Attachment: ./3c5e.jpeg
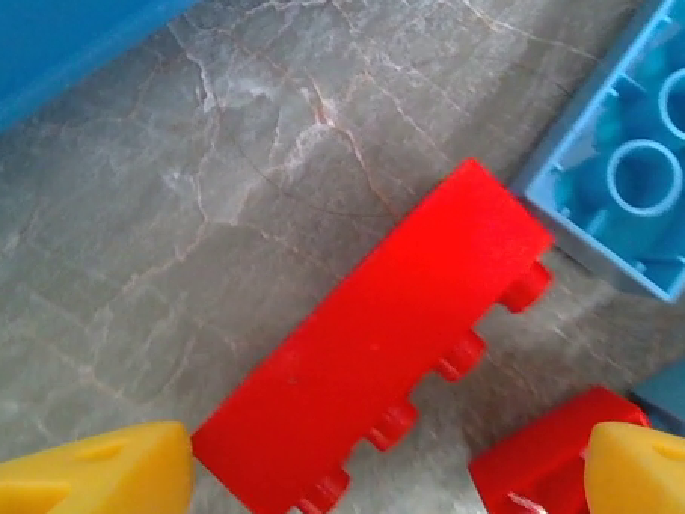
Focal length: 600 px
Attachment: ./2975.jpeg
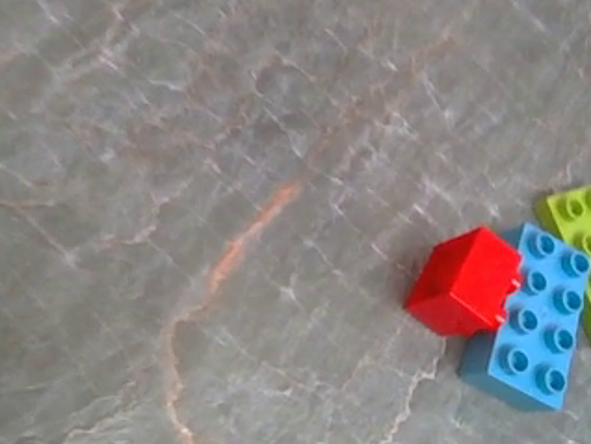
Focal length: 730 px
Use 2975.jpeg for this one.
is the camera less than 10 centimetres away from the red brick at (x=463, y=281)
No
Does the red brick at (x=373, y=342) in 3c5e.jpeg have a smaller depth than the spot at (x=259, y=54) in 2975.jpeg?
Yes
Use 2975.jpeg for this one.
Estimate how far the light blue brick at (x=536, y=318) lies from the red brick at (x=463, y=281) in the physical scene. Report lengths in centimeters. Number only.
3.7
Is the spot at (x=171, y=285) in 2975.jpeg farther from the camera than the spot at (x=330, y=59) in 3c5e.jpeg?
Yes
